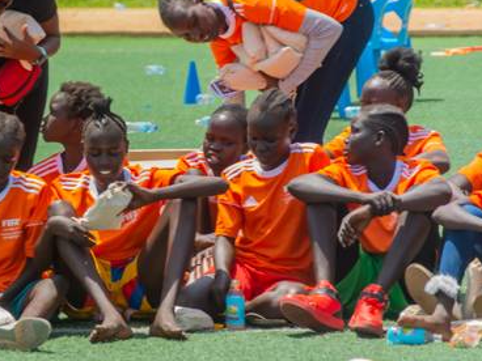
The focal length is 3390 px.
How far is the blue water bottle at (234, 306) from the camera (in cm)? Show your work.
Endpoints: (233, 288), (235, 329)
Real size ≈ 16.5 cm
Size in the image = √((235 − 233)² + (329 − 288)²) = 41 px
Depth = focal length × real size ÷ size in the image = 3390 × 16.5 ÷ 41 = 1364.3 cm
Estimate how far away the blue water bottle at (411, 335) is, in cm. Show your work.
Endpoints: (385, 335), (432, 337)
Real size ≈ 17.8 cm
Size in the image = √((432 − 385)² + (337 − 335)²) = 47 px
Depth = focal length × real size ÷ size in the image = 3390 × 17.8 ÷ 47 = 1283.9 cm
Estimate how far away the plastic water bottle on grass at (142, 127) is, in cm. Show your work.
Endpoints: (127, 127), (158, 127)
Real size ≈ 23.0 cm
Size in the image = 158 − 127 = 31 px
Depth = focal length × real size ÷ size in the image = 3390 × 23.0 ÷ 31 = 2515.2 cm
